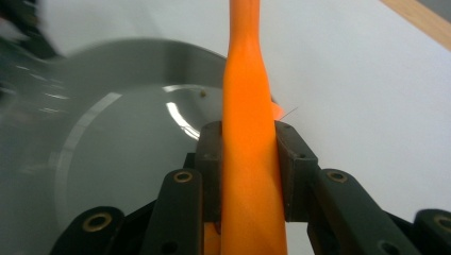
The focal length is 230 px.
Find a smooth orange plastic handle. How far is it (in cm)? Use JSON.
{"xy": [252, 235], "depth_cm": 7.2}
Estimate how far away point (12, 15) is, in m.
0.145
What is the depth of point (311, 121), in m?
0.197
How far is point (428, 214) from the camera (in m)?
0.058
